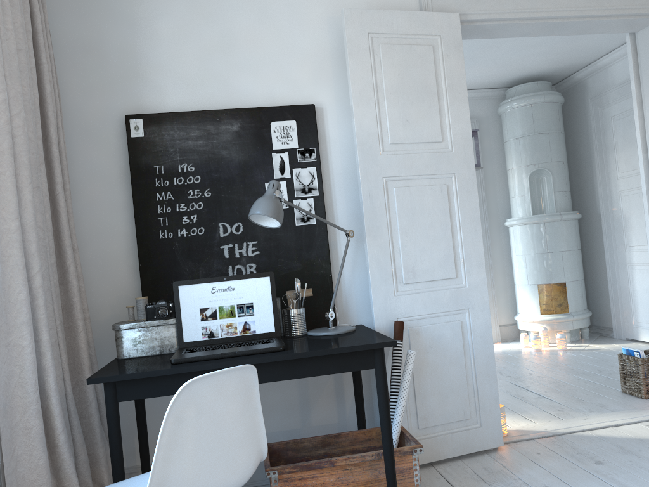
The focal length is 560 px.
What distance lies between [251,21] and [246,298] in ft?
4.82

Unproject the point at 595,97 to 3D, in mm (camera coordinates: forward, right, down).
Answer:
(5733, 2764, -1596)

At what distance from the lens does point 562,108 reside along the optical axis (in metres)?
6.42

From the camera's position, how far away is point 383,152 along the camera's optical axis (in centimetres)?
285

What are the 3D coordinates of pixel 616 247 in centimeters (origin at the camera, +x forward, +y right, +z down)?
(565, 294, -6)

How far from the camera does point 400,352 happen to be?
8.77 ft

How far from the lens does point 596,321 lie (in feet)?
20.3

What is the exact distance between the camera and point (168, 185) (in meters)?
2.79

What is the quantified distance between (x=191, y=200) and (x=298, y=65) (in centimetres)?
91

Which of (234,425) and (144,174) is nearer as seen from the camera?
(234,425)

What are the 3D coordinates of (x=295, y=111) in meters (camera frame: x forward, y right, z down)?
(2.89, -0.15, -0.73)

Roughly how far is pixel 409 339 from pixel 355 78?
4.40 feet

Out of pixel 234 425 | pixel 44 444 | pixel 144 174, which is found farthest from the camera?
pixel 144 174

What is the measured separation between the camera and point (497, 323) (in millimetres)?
6224

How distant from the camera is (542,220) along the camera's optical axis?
5.73 metres

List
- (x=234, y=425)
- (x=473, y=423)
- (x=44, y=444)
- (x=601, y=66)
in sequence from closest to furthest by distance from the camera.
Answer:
(x=234, y=425) < (x=44, y=444) < (x=473, y=423) < (x=601, y=66)

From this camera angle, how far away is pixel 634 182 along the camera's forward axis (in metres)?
5.31

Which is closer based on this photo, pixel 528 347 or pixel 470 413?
pixel 470 413

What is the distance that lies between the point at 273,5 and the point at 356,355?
189 centimetres

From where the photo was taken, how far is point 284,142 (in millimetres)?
2875

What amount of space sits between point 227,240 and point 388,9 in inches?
59.6

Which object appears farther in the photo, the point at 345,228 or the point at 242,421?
the point at 345,228

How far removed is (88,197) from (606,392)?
11.5 feet
